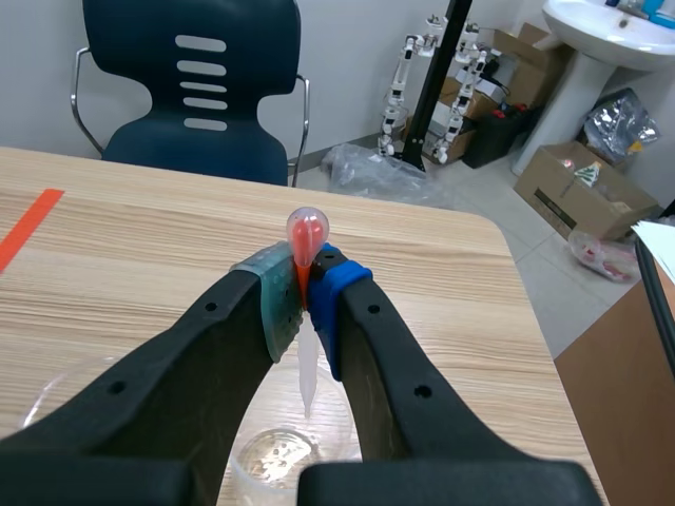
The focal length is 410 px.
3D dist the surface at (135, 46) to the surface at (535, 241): 1.5 m
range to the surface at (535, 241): 1.7 m
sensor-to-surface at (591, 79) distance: 1.7 m
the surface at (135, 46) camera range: 0.9 m
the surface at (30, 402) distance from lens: 0.3 m
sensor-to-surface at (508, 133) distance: 2.0 m
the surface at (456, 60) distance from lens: 1.7 m
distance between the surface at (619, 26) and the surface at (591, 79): 0.2 m
